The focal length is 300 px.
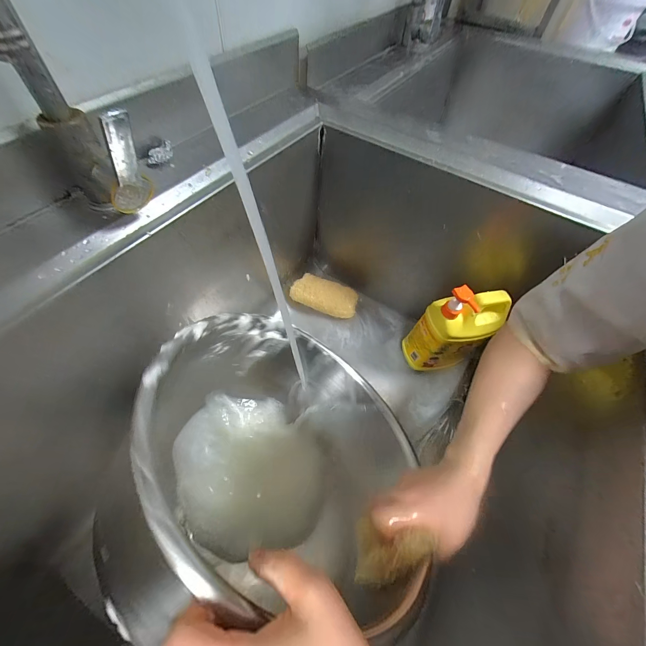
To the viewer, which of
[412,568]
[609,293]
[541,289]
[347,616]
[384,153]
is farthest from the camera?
[384,153]

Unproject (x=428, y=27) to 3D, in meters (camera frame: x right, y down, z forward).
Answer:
(0.285, -0.799, 0.799)

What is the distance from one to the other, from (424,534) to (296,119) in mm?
634

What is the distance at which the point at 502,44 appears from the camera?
991mm

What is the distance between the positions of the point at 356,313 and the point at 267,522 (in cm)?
49.9

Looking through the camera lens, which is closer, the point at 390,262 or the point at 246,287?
the point at 246,287

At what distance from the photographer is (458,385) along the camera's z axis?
0.662 meters

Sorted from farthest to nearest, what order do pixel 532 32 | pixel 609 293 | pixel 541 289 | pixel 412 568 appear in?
pixel 532 32 > pixel 541 289 > pixel 412 568 > pixel 609 293

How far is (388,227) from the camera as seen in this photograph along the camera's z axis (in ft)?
2.116

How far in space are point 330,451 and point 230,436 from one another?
18.1 centimetres

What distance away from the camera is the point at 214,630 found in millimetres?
163

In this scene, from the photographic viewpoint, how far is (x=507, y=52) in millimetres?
1002

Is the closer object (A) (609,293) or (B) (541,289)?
(A) (609,293)

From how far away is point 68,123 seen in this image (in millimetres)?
286

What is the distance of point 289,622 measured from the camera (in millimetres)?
169

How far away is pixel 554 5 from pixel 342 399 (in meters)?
1.405

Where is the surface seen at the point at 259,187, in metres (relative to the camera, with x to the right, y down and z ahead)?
(-0.121, -0.255, 0.558)

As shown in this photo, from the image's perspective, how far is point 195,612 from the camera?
0.574ft

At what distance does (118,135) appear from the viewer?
255mm

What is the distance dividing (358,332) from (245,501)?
1.416ft

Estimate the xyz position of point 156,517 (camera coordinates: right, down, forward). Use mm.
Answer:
(-109, 127, 193)

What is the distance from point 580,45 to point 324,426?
4.828 feet

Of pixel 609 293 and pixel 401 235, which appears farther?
pixel 401 235
